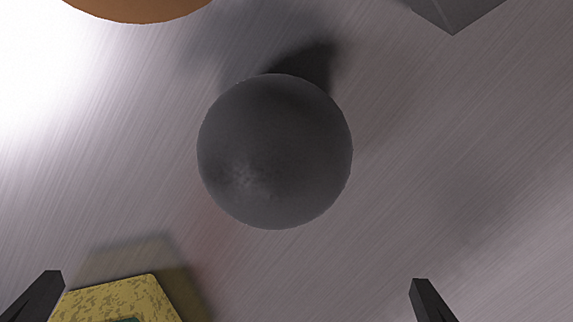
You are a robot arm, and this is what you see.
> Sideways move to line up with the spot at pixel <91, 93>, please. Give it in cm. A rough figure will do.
7 cm left
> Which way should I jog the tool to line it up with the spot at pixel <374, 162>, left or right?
right
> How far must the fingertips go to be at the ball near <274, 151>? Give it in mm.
38 mm
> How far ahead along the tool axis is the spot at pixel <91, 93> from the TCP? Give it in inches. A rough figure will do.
3 in
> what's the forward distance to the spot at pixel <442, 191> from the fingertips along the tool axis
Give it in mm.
80 mm
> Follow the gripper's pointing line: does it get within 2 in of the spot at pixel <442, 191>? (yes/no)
no
